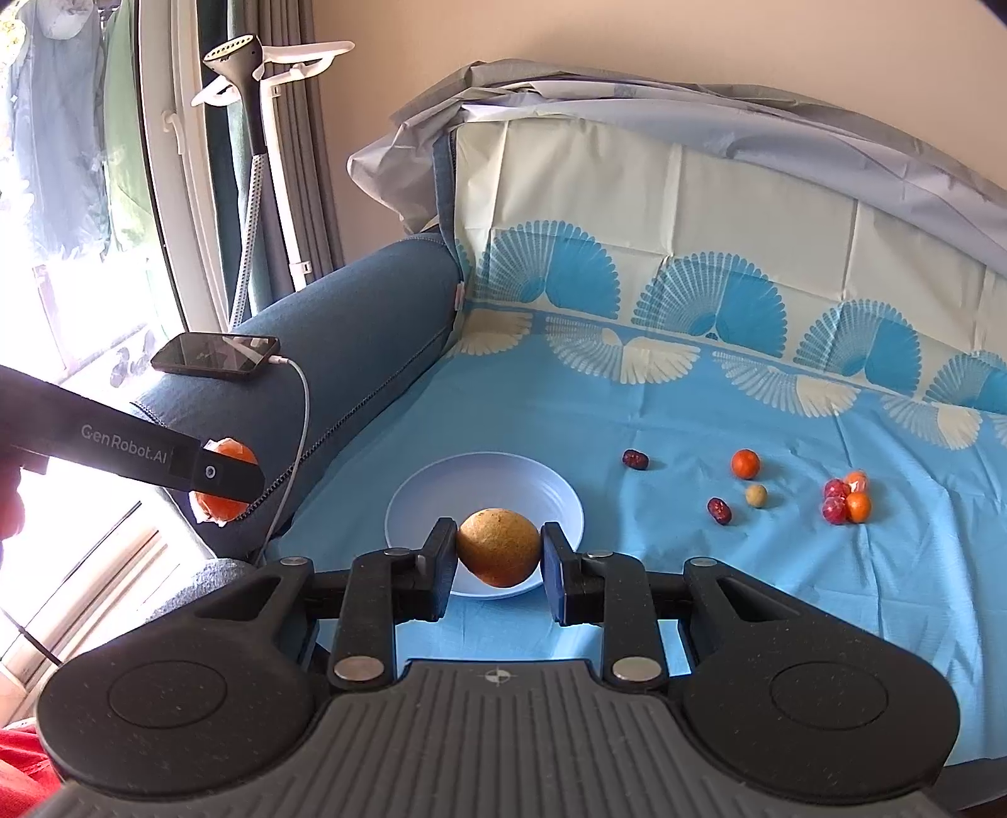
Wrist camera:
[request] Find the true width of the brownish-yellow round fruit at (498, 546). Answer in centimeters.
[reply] 2.4 cm.
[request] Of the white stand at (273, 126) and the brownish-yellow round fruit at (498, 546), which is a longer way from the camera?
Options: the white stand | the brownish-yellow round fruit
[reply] the white stand
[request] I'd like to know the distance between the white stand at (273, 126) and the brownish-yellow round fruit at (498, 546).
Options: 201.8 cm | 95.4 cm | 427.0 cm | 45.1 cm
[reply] 95.4 cm
